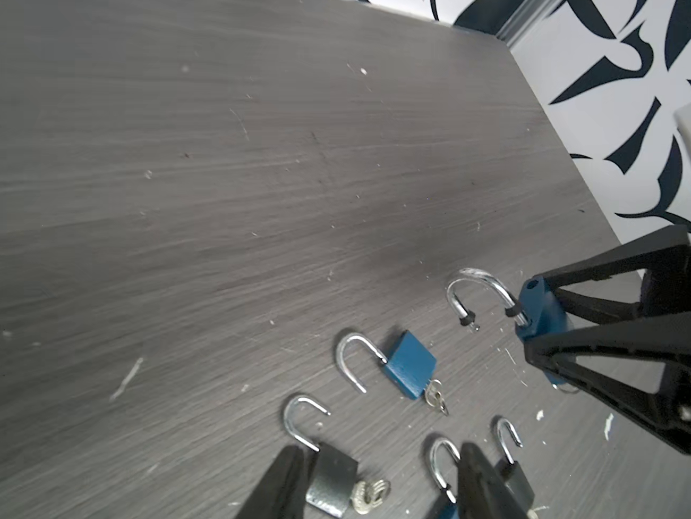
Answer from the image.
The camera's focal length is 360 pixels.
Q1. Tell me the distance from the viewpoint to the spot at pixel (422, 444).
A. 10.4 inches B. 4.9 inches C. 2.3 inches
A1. A

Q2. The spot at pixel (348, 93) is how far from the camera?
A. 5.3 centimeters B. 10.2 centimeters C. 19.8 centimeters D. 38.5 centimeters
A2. D

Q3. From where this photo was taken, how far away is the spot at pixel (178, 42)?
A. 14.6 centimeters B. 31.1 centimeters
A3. B

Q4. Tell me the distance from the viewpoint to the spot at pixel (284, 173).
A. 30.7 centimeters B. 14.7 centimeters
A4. A

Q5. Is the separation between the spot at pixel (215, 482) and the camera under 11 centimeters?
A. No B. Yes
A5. A

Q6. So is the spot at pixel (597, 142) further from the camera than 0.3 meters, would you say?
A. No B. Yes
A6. B

